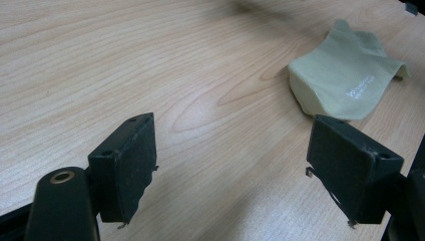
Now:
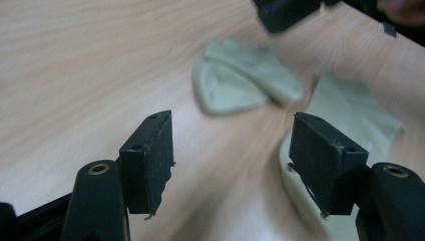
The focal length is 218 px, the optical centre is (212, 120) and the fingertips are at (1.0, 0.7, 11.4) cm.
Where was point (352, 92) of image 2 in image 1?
[361, 40]
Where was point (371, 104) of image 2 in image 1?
[379, 53]
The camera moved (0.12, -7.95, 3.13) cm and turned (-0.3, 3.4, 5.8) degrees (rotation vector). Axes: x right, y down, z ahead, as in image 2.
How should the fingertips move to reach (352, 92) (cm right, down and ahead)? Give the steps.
Match in image 1: (361, 40)
Lens distortion: small
With the camera's turn undone = (361, 40) rotated by (0.3, -3.4, -5.8) degrees = (335, 28)
Parallax in y = 28 - 92 = -64 px
Pixels from centre = 28 - 120 = -92 px
Depth = (focal length * move down - pixels from centre * move ahead) / parallax = (218 * (-7.95) - (-92) * 3.13) / (-64) = (-1733.1 - (-287.96)) / (-64) = -1445.14 / (-64) = 22.6 cm
Right of the camera = (x - centre x) * depth / focal length = (352 - 212) * 22.6 / 218 = 14.5 cm
Down from the camera = (y - centre y) * depth / focal length = (92 - 120) * 22.6 / 218 = -2.9 cm
From the fingertips = (right, down, depth) - fingertips = (14.5, -2.9, 22.6) - (1.0, 0.7, 11.4) = (13.5, -3.6, 11.2) cm
Between the fingers? no
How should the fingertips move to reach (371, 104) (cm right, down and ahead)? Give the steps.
Match in image 1: (379, 53)
Lens distortion: small
With the camera's turn undone = (379, 53) rotated by (0.3, -3.4, -5.8) degrees = (352, 39)
Parallax in y = 39 - 104 = -65 px
Pixels from centre = 39 - 120 = -81 px
Depth = (focal length * move down - pixels from centre * move ahead) / parallax = (218 * (-7.95) - (-81) * 3.13) / (-65) = (-1733.1 - (-253.53)) / (-65) = -1479.57 / (-65) = 22.8 cm
Right of the camera: about 16.8 cm
Down from the camera: about -1.7 cm
From the fingertips = (right, down, depth) - fingertips = (16.8, -1.7, 22.8) - (1.0, 0.7, 11.4) = (15.8, -2.4, 11.4) cm
Between the fingers? no
